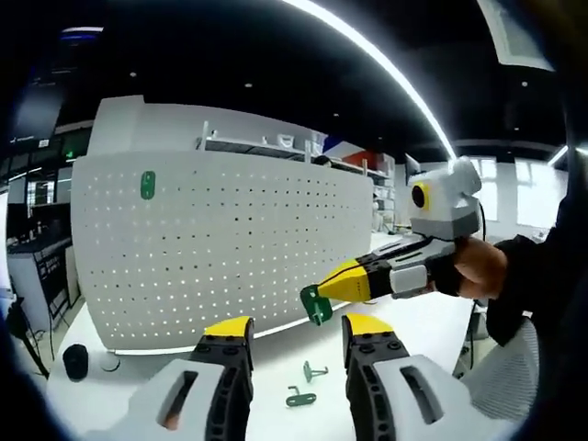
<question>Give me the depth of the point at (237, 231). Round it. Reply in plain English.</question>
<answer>The estimated depth of the point at (237, 231) from the camera is 1 ft.</answer>
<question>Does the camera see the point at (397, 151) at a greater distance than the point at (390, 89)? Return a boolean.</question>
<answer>true</answer>
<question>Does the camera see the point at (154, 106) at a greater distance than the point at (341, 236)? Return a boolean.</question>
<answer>true</answer>
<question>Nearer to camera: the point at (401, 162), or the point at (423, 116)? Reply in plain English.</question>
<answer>When the point at (401, 162) and the point at (423, 116) are compared by distance to the camera, the closer is the point at (423, 116).</answer>
